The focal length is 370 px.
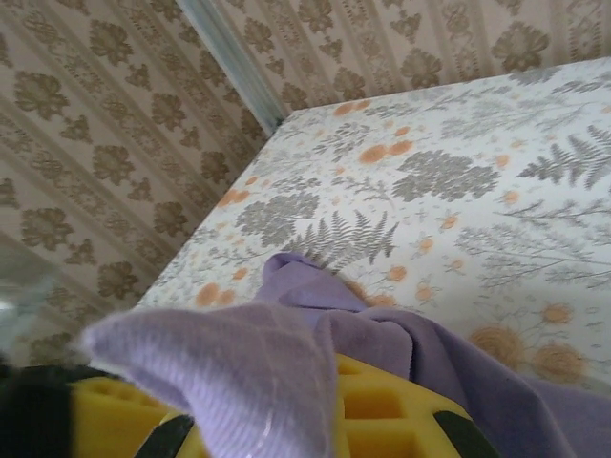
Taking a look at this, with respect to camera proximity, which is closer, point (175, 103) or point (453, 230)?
point (453, 230)

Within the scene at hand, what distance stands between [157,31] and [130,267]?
41.7 cm

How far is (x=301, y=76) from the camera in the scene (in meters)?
0.73

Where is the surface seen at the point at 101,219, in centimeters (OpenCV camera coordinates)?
(-34.0, -1.5, 60.9)

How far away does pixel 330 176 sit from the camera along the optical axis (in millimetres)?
552

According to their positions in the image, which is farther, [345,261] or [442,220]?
[345,261]

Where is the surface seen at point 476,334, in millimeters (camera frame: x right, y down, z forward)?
(135, 84, 296)

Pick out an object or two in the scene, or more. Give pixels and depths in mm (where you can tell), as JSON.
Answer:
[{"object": "patterned wall", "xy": [115, 114], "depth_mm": 609}, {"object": "desk", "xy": [459, 172], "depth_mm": 425}, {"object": "t-shirt", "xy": [459, 372]}]

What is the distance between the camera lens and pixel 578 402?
21.2cm

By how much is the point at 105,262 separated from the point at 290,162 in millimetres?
353

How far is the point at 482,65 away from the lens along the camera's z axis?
53.4 cm

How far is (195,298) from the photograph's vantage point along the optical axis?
51.6cm

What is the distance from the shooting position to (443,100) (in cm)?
53.7

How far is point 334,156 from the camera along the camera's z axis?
0.58 metres

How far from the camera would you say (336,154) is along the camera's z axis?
23.00 inches

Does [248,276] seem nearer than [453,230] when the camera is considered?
No

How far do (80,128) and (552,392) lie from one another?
66.3 centimetres

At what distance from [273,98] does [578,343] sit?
0.71 metres
